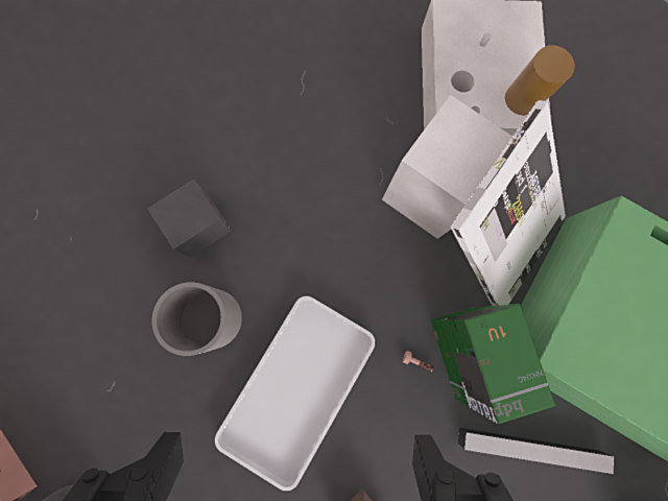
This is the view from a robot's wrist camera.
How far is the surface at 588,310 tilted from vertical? 90°
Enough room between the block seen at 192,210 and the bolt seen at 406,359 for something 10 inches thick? no
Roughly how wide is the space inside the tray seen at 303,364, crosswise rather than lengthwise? 2 inches
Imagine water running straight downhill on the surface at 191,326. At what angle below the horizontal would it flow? 0°
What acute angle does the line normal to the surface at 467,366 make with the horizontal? 0°
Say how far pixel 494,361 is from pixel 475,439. 3 inches
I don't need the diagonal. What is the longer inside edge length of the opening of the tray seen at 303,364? 4 inches
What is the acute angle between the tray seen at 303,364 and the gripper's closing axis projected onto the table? 60°
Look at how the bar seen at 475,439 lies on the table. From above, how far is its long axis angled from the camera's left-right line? 9°
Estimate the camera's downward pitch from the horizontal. 80°
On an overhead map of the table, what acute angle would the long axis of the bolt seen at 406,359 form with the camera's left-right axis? 24°
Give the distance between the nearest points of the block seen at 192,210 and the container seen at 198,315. 1 inch
